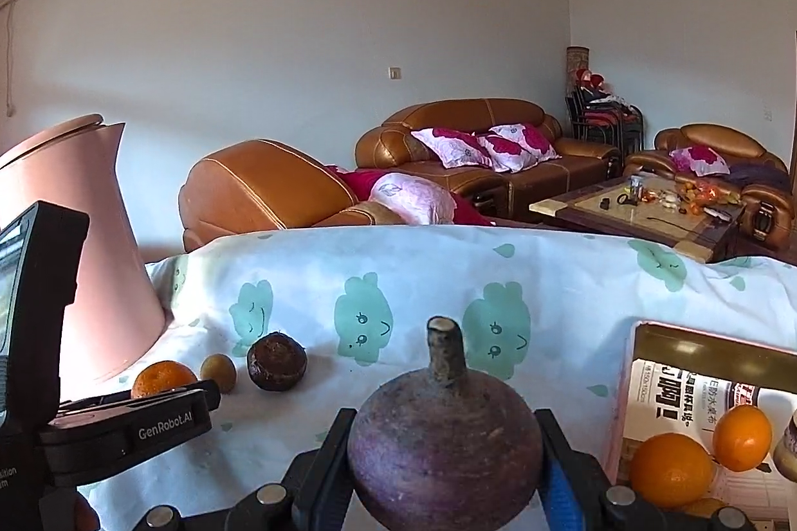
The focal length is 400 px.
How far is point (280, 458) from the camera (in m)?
0.19
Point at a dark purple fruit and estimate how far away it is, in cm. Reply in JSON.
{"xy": [443, 443], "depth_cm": 8.3}
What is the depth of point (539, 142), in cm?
281.0
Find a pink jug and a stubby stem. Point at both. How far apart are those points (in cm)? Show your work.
Pink jug: pixel (114, 318), depth ≈ 24.8 cm
Stubby stem: pixel (446, 365), depth ≈ 8.9 cm
Offset across the image ≈ 27.6 cm
Depth offset = 24.8 − 8.9 = 15.9 cm
Straight-line distance = √(offset across the image² + depth offset²) = √(27.6² + 15.9²) = 31.9 cm
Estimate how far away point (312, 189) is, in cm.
107.8
